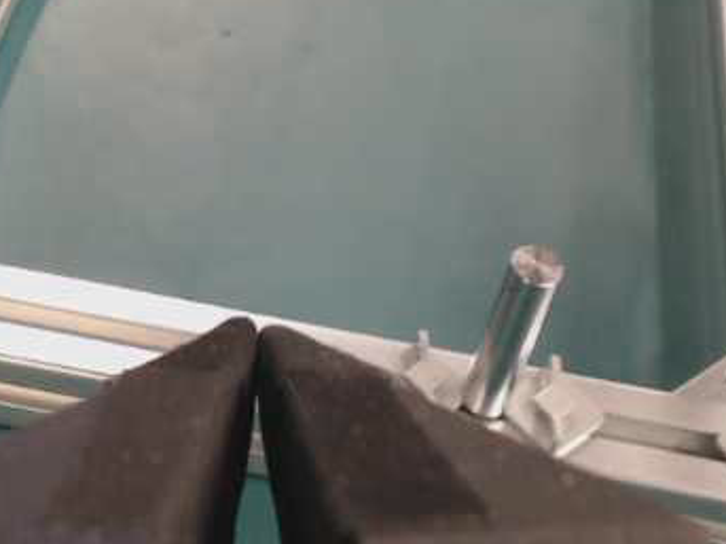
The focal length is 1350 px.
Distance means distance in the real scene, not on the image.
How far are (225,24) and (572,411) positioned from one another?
0.649ft

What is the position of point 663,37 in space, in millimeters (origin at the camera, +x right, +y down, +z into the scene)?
(108, -85, 500)

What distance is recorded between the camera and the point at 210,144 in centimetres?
42.7

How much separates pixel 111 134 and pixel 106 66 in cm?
3.2

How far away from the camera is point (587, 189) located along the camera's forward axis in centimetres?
44.2

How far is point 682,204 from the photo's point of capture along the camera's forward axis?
17.51 inches

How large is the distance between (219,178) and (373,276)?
5.9 cm

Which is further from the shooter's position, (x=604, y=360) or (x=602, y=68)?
(x=602, y=68)

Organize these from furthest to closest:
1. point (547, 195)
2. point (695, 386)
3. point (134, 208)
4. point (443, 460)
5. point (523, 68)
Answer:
point (523, 68) > point (547, 195) > point (134, 208) > point (695, 386) > point (443, 460)

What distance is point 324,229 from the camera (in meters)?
0.412

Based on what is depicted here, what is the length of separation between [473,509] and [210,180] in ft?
1.108

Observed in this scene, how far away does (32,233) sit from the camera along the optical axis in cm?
39.2

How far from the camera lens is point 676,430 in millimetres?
355

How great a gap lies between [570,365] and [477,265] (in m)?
0.042

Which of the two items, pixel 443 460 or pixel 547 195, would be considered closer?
pixel 443 460

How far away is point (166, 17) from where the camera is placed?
465 mm

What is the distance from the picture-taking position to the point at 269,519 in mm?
340

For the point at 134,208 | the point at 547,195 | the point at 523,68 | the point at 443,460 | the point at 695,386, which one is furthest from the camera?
the point at 523,68

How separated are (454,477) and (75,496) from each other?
26mm

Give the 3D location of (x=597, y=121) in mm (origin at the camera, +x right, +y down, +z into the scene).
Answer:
(79, -50, 465)

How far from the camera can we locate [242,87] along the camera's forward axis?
1.468 ft

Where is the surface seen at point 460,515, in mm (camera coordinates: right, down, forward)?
(6, 15, 86)

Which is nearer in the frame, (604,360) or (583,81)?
(604,360)
